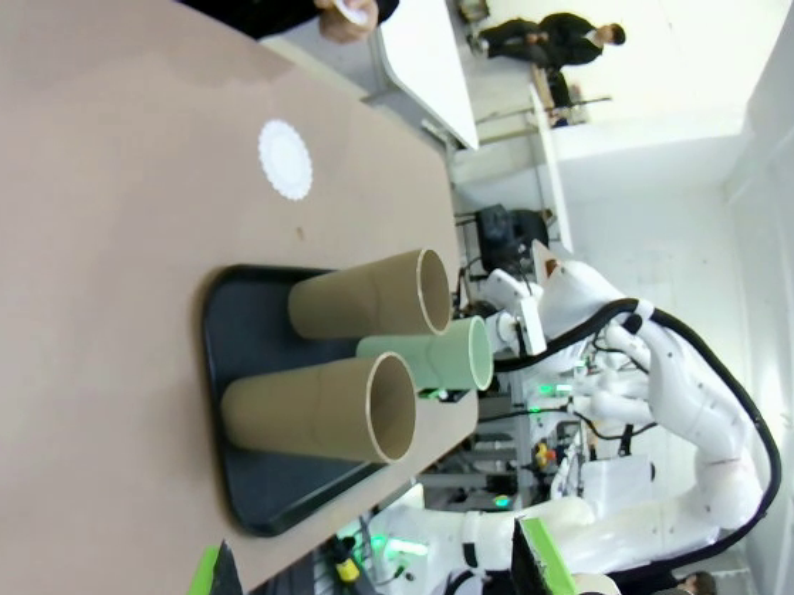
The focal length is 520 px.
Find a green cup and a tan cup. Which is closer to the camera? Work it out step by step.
Green cup: at (453, 361), depth ≈ 59.9 cm
Tan cup: at (345, 408), depth ≈ 36.6 cm
Compare the depths: 36.6 < 59.9
Closer: tan cup
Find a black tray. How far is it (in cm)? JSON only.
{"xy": [277, 489], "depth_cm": 50.6}
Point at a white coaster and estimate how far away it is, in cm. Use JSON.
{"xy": [286, 162], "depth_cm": 57.0}
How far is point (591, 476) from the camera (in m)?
2.239
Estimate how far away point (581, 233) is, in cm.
435.4
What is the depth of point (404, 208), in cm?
84.8
